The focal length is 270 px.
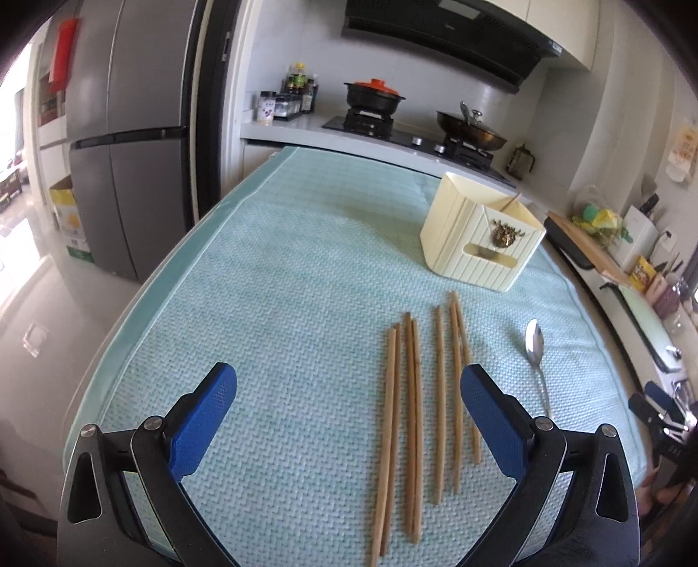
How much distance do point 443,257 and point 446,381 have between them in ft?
0.600

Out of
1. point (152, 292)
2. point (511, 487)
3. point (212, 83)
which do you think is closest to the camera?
point (511, 487)

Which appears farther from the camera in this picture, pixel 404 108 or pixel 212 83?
pixel 404 108

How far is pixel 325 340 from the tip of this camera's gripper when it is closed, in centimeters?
13.2

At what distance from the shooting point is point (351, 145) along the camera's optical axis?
2.387 feet

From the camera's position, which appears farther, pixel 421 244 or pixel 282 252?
pixel 421 244

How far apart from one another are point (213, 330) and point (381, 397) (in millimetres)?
169

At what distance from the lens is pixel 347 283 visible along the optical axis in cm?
32.8

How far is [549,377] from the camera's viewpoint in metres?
0.272

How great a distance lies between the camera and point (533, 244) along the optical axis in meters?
0.320

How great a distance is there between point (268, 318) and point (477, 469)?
247 millimetres

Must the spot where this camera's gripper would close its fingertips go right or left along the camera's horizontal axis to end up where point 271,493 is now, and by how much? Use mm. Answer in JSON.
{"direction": "left", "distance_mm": 53}

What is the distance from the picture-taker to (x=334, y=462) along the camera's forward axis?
17.3 centimetres

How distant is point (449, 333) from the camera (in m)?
0.299

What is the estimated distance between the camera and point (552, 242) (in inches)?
25.79

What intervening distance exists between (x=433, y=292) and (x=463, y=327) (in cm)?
6.8

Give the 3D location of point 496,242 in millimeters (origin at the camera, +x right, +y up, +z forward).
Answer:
(206, 64, 327)

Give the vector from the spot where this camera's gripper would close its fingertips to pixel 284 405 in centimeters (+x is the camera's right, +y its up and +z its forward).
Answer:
(-5.0, -6.0, 7.0)

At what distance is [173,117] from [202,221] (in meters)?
0.610

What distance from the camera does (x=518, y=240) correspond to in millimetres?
320

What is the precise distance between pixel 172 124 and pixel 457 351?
0.982 m

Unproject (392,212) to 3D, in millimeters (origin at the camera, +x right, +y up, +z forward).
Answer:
(90, 150, 510)

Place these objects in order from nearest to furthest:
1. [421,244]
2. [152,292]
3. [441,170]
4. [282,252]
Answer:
[152,292]
[282,252]
[421,244]
[441,170]

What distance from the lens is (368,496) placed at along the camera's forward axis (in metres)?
0.155

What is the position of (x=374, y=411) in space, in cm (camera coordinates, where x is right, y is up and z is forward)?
(2.4, -10.5, 21.2)

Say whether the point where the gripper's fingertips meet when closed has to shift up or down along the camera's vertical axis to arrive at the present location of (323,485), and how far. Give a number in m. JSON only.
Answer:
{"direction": "down", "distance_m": 0.108}

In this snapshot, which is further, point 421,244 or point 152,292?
point 421,244
